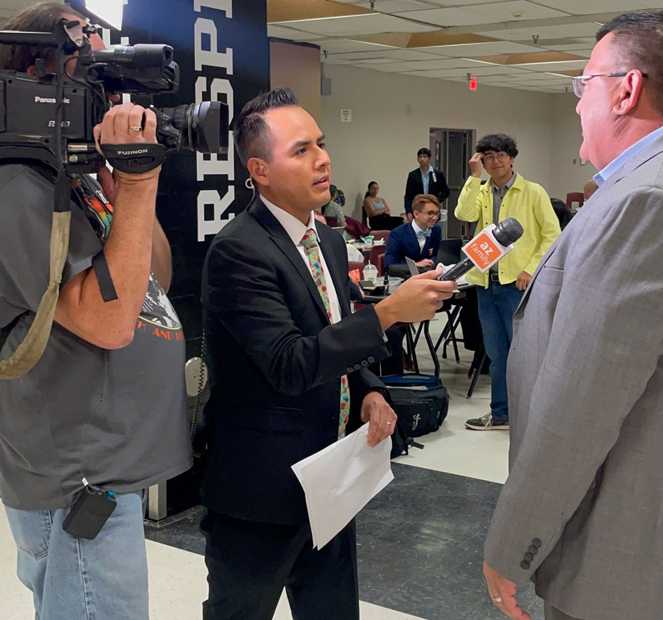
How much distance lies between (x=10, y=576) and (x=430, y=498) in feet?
5.59

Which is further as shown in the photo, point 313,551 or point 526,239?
point 526,239

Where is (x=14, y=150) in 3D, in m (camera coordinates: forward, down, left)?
(1.16, -0.23, 0.47)

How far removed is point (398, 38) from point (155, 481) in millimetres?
9472

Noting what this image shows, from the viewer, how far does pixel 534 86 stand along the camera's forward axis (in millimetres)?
16469

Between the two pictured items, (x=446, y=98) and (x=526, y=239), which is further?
(x=446, y=98)

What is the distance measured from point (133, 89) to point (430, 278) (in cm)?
64

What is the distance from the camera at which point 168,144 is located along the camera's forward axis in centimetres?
122

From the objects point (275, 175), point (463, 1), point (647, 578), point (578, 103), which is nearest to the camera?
point (647, 578)

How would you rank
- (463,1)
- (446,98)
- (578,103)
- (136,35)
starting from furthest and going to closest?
(446,98) → (463,1) → (136,35) → (578,103)

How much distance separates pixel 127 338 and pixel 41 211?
228 mm

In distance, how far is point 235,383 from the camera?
1.56 meters

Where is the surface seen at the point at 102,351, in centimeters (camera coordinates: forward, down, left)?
(126, 7, 37)

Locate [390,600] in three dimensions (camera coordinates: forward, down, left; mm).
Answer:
(2541, 942, -192)

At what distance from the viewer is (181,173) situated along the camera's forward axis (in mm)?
2918

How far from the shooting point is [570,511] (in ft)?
3.55

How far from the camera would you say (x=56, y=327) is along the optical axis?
48.7 inches

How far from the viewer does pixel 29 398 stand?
1248 mm

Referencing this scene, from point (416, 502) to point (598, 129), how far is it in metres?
2.45

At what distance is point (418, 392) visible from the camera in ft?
14.3

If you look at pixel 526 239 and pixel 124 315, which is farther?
pixel 526 239

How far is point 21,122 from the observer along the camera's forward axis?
115 centimetres

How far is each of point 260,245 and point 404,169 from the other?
12.7m
